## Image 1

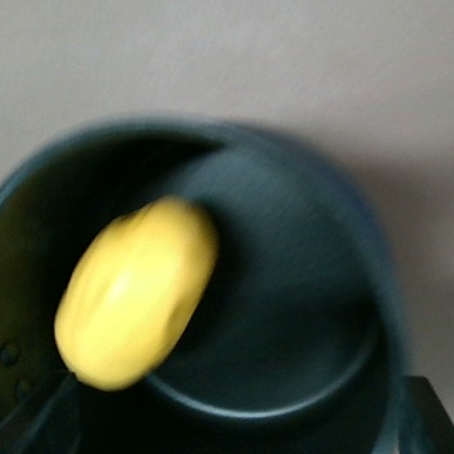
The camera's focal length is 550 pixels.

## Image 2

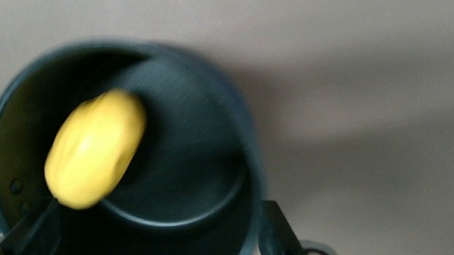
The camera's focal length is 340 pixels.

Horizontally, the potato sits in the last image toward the left.
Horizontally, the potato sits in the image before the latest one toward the left.
